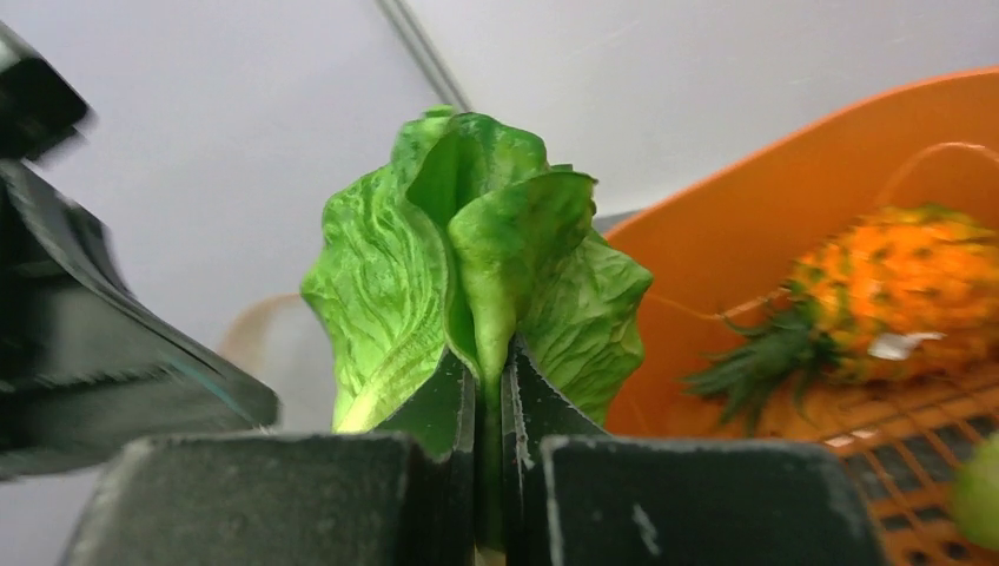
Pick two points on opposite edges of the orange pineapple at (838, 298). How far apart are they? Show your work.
Actual size ≈ 8.6 cm
Edges: (823, 242), (862, 384)
Size in pixels = √((862 - 823)² + (384 - 242)²) = 147 px
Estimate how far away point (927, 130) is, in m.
0.30
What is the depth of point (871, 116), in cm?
30.7
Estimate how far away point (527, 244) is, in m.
0.11
